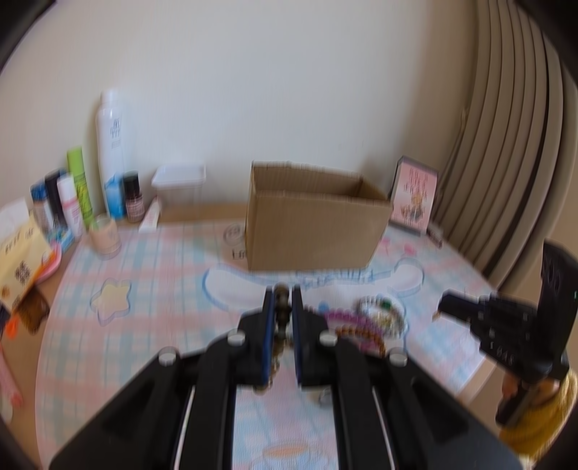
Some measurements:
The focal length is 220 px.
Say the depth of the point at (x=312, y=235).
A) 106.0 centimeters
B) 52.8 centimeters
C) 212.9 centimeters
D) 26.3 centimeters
D
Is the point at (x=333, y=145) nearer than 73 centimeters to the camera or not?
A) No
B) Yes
B
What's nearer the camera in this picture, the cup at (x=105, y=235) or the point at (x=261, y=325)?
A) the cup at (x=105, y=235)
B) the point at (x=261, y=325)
B
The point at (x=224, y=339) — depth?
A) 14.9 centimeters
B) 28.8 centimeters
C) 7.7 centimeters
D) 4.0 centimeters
C
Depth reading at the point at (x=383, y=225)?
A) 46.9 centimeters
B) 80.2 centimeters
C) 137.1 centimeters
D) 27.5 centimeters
D
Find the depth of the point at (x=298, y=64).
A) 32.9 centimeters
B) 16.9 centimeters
A
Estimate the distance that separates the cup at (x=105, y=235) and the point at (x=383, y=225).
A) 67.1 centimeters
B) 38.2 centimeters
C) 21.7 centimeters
B
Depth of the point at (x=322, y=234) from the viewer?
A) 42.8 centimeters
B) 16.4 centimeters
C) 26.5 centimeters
C
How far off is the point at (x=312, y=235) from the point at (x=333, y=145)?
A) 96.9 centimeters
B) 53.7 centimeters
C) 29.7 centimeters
C
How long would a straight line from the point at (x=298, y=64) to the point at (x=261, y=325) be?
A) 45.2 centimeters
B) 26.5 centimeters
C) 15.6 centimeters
A
